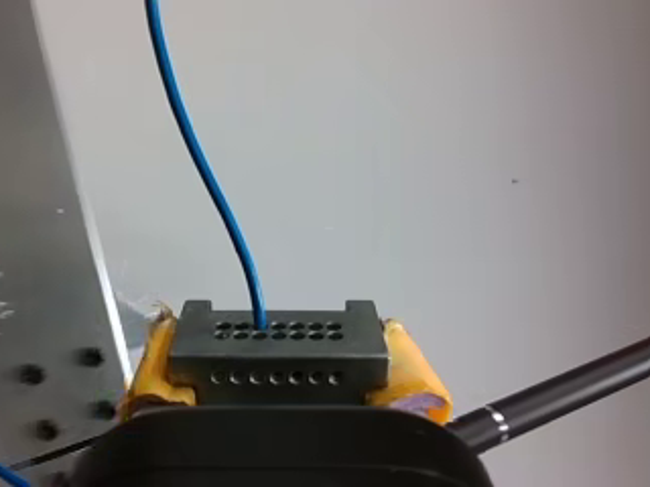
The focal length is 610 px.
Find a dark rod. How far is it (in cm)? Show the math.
Pixel: (590, 378)
Edge pixels: (571, 369), (586, 404)
Size in the image = sqrt((586 - 571)**2 + (404 - 369)**2) = 38 px
True size ~ 2.9 cm
Depth = focal length * true size / size in the image = 610 * 2.9 / 38 = 46.6 cm
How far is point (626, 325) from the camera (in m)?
0.50
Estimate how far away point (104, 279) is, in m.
0.32
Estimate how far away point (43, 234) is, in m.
0.31
